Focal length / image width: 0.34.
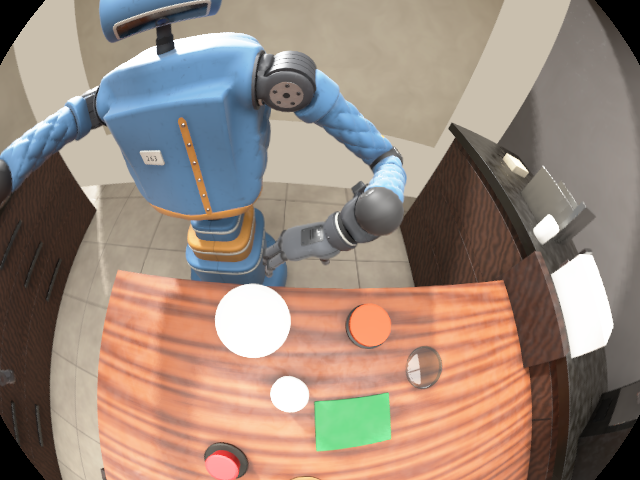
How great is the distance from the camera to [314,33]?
4.886ft

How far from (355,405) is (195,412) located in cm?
36.5

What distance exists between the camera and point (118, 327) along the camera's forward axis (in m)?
0.377

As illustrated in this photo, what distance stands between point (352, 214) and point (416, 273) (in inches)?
51.21

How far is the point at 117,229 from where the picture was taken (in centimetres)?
126.3

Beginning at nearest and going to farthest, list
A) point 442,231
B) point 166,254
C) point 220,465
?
point 220,465, point 442,231, point 166,254

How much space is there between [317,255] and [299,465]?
18.78 inches

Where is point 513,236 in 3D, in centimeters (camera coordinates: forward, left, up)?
(66.6, -80.6, 1.5)

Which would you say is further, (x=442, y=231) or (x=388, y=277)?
(x=388, y=277)

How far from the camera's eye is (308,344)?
0.469 meters

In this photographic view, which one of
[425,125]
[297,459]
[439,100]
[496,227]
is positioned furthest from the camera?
[425,125]

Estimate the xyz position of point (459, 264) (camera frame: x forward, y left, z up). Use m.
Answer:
(1.002, -0.741, -0.130)

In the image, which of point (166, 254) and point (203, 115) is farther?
point (166, 254)

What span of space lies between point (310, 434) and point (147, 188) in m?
0.734

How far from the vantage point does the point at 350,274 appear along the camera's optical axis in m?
1.415

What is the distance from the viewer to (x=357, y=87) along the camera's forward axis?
2032 millimetres

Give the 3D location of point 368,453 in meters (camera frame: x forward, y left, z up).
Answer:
(0.330, -0.113, -0.497)

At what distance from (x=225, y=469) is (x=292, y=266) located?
1.183m

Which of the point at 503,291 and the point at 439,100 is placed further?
the point at 439,100

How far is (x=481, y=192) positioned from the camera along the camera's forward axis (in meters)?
0.850

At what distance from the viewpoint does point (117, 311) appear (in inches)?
15.66

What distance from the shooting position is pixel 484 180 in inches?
32.63

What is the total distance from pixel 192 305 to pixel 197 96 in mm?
461
